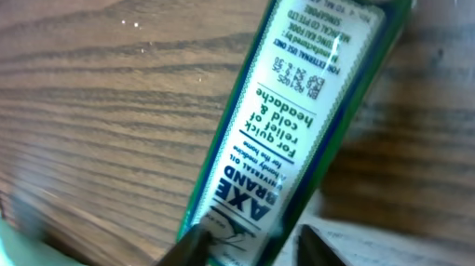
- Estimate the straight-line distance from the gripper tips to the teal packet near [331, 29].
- 6.6 cm away.
